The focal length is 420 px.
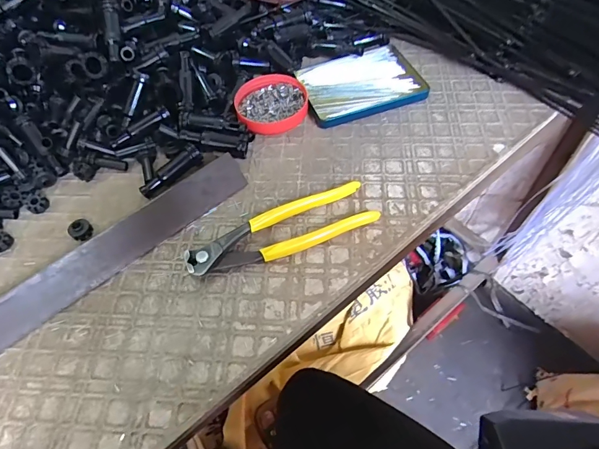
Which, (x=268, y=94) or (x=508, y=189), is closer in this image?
(x=268, y=94)

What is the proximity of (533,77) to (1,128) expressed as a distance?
57.8 cm

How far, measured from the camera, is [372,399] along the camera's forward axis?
493 mm

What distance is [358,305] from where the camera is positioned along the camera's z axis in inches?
38.74

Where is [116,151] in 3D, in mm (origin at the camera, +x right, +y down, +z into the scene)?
(-188, -75, 427)

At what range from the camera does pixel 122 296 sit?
13.47 inches

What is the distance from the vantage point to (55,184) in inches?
16.59

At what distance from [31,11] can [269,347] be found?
451mm

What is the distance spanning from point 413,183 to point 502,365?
34.01 inches

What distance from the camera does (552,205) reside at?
890mm

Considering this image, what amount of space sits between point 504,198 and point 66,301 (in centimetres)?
97.1

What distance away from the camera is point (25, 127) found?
41.3cm

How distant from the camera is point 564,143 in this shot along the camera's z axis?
79.5cm

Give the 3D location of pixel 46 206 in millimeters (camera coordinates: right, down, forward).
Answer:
(-243, -18, 400)

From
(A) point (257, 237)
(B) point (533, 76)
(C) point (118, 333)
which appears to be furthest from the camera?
(B) point (533, 76)

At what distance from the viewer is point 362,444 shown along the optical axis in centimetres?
47.8

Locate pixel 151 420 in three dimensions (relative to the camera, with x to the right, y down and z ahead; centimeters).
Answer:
(-10.2, 13.5, 28.6)

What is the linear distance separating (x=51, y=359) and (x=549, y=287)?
1098 mm

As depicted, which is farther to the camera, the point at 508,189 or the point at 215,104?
the point at 508,189

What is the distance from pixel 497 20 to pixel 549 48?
0.069 m

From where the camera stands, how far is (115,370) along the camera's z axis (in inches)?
12.11

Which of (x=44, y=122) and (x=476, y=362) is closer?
(x=44, y=122)

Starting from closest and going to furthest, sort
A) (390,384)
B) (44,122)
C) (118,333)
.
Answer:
(118,333) → (44,122) → (390,384)
